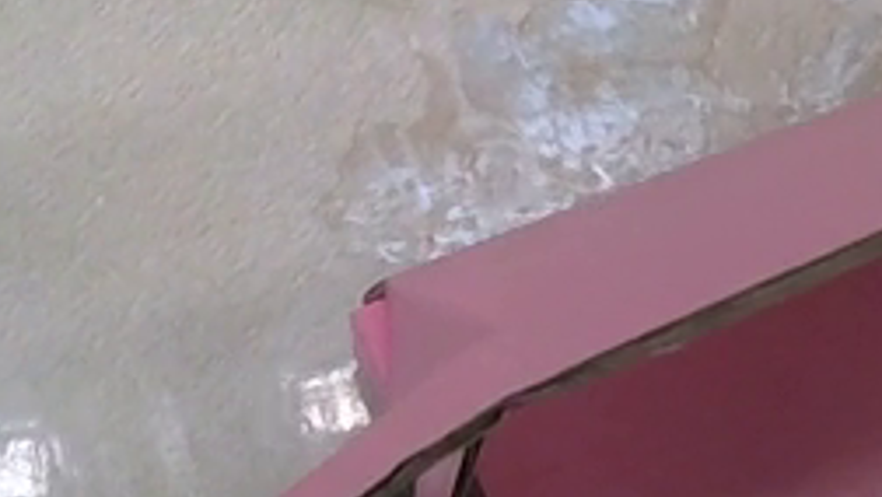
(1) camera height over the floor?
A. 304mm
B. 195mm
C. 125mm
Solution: B
